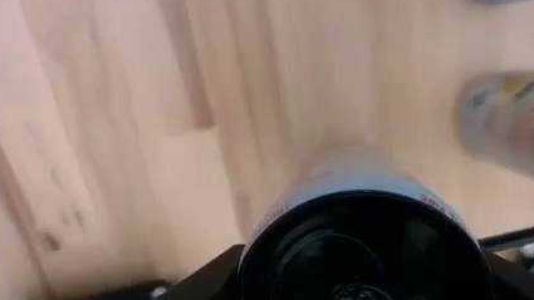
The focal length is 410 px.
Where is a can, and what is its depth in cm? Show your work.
Position in the image: (365, 283)
Edge pixels: (239, 281), (489, 278)
Size in pixels = √((489 - 239)² + (281 - 278)²) = 250 px
Actual size ≈ 5.0 cm
Distance from the camera = focal length × actual size / size in pixels = 410 × 5.0 / 250 = 8.2 cm
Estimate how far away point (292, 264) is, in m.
0.08
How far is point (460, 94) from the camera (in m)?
0.25
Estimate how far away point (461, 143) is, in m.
0.26
